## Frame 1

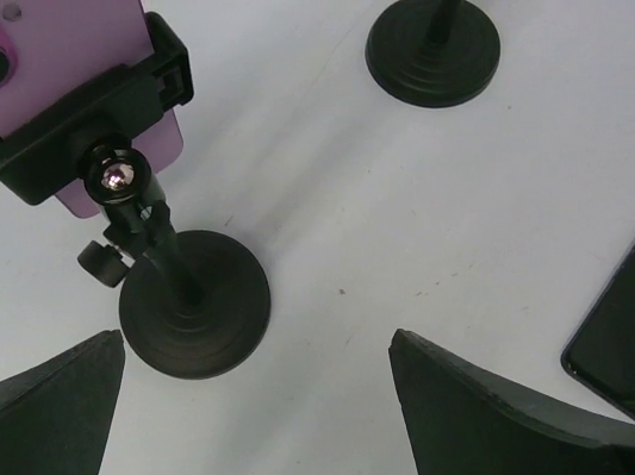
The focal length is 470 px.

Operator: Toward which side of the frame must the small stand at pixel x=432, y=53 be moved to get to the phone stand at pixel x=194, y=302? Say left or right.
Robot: Left.
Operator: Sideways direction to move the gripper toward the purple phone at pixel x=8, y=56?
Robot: Left.
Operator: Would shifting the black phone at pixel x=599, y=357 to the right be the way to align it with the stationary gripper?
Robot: No.
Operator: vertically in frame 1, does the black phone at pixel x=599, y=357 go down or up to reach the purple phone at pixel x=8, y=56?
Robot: Up.
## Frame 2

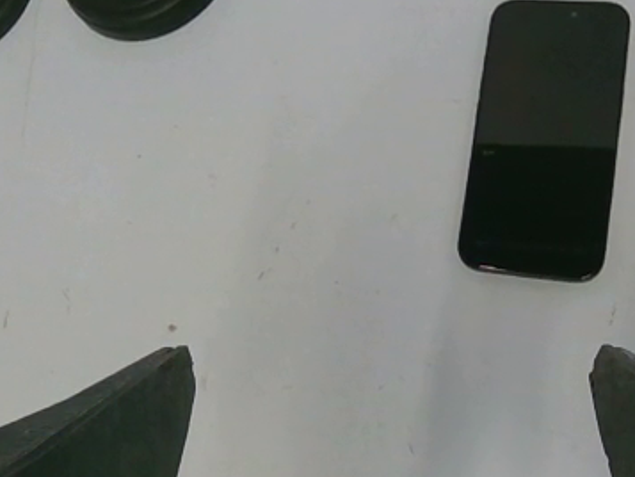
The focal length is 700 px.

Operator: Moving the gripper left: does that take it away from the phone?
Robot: Yes.
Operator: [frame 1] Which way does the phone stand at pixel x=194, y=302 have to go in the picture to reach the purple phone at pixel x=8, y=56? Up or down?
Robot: Up.
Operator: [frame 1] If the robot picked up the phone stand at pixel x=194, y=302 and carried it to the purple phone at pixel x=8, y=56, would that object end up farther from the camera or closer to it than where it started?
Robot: Closer.
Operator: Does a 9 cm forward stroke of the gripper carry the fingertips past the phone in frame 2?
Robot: No.
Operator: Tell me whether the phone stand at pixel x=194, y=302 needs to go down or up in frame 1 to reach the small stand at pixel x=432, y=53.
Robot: Up.
